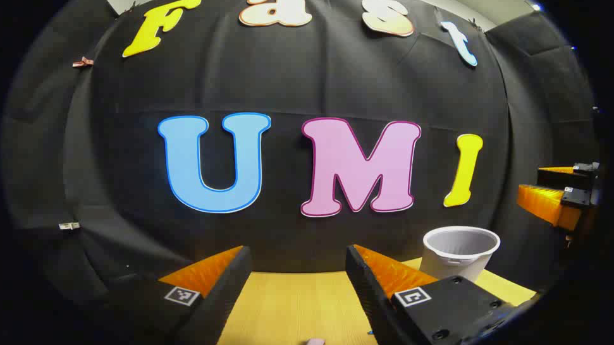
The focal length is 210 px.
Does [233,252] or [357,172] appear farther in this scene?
[357,172]

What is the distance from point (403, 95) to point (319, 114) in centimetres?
22.9

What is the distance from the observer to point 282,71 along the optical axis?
1.275 feet

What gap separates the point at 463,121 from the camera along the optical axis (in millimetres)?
463

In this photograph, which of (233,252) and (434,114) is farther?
(434,114)

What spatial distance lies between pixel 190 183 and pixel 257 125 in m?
0.225

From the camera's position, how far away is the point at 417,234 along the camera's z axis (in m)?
0.550

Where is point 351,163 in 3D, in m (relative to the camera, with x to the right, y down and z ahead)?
(0.103, -0.023, 0.453)

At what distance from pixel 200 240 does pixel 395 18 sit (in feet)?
2.997

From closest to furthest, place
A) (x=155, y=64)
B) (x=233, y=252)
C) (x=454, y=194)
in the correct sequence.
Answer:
1. (x=233, y=252)
2. (x=155, y=64)
3. (x=454, y=194)

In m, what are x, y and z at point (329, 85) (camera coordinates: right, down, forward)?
(0.051, -0.216, 0.406)

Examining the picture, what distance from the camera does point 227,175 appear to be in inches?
16.91

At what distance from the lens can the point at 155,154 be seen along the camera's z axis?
1.304 feet

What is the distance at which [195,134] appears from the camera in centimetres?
39.8

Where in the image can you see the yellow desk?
(283, 311)

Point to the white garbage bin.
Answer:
[459,251]

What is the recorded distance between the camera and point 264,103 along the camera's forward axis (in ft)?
1.319

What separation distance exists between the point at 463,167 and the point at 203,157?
72.7 centimetres

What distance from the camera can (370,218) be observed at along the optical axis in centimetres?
50.7
